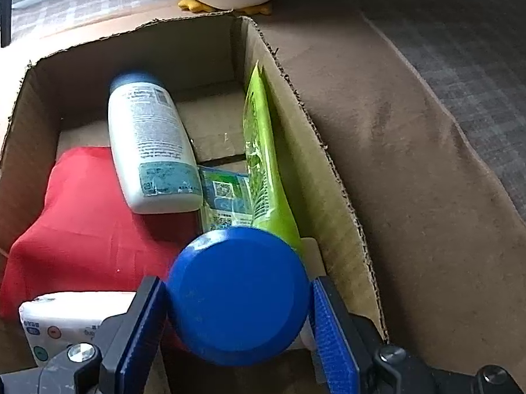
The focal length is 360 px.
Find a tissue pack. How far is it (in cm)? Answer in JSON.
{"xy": [72, 321], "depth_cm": 12.2}
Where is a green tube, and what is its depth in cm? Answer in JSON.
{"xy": [264, 161], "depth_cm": 17.8}
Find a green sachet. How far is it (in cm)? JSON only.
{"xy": [226, 196], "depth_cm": 20.2}
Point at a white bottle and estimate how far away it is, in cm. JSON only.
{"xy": [150, 147], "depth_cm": 18.6}
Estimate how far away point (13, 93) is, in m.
0.32
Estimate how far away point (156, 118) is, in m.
0.21
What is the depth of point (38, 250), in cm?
15.3
